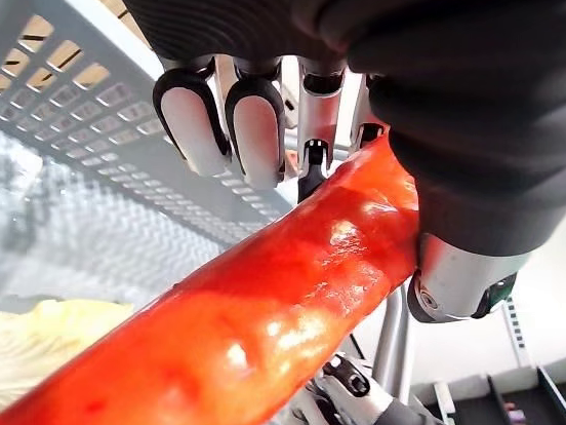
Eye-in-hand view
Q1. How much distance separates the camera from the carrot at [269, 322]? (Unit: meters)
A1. Looks like 0.080 m.

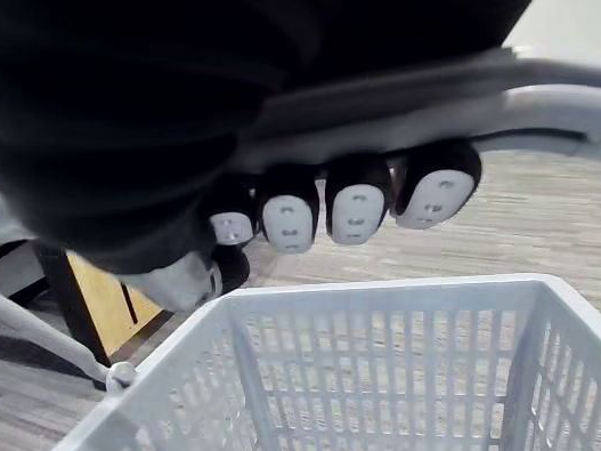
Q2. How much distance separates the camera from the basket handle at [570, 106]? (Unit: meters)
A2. Looks like 0.072 m.

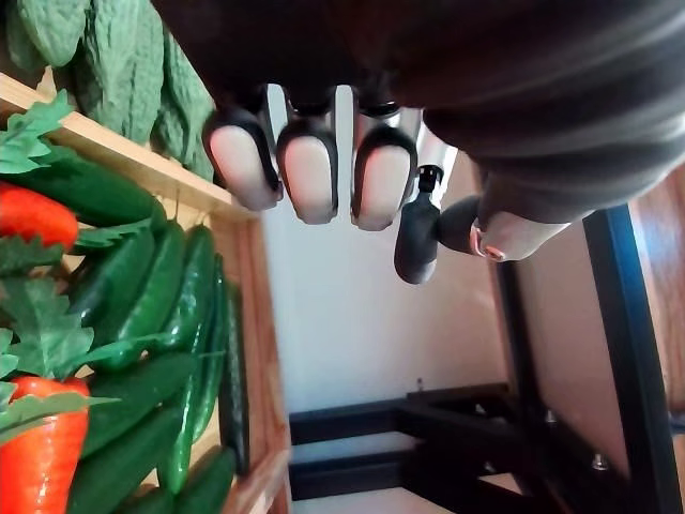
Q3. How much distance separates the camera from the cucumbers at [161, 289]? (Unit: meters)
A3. Looks like 0.282 m.

